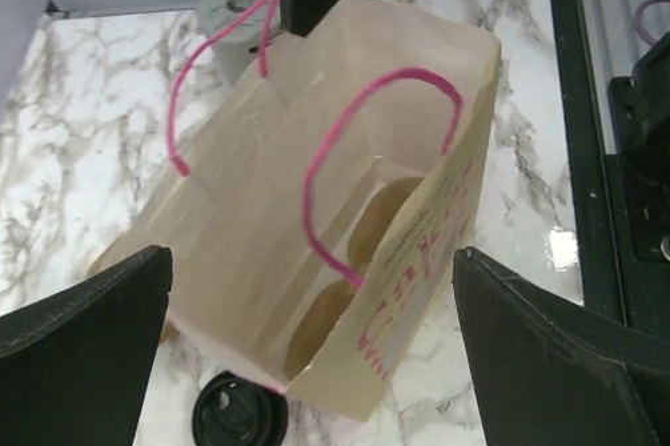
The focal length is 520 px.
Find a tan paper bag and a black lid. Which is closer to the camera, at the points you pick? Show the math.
Tan paper bag: pixel (251, 274), depth ≈ 39.0 cm
Black lid: pixel (239, 417), depth ≈ 46.2 cm
Depths: 39.0 < 46.2
Closer to the camera: tan paper bag
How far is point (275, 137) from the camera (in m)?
0.342
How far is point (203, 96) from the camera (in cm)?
64.6
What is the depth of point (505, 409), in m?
0.107
